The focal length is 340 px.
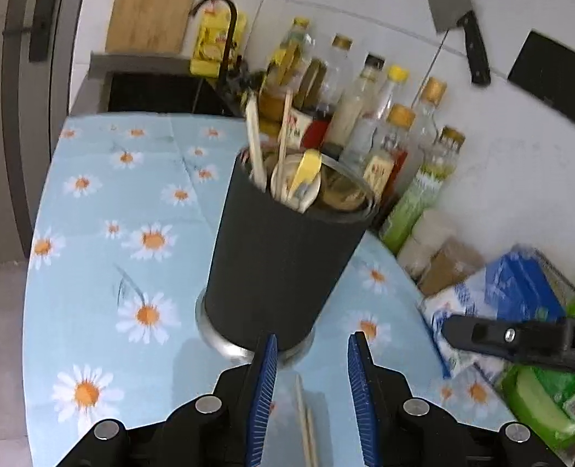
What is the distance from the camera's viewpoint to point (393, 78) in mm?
463

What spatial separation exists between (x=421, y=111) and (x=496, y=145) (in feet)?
0.39

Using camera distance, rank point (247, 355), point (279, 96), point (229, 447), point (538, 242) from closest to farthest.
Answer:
point (229, 447) → point (247, 355) → point (538, 242) → point (279, 96)

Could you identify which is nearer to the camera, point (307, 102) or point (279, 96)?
point (307, 102)

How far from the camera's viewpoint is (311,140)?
0.62 meters

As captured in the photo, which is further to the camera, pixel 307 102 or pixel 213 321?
pixel 307 102

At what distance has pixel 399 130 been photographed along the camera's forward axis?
420 mm

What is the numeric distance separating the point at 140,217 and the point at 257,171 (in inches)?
8.34

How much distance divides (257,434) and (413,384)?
0.29m

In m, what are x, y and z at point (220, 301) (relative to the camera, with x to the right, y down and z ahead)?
(-0.055, 0.054, 0.268)

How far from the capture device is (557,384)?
0.863 ft

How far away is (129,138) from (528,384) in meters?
0.71

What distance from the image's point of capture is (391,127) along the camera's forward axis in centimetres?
42.2

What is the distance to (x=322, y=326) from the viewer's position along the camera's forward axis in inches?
13.58

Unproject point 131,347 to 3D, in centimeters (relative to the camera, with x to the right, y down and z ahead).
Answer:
(-13.7, 9.6, 25.9)

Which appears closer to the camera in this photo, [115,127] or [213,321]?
[213,321]

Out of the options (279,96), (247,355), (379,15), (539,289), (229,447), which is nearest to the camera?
(229,447)

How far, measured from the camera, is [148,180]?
18.06 inches

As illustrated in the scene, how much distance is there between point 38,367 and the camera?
0.21 meters

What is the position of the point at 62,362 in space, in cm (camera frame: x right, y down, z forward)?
(-19.1, 10.2, 22.2)

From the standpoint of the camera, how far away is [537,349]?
0.12 meters

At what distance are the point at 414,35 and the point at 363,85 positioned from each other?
0.13m

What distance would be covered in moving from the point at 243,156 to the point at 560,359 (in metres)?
0.23
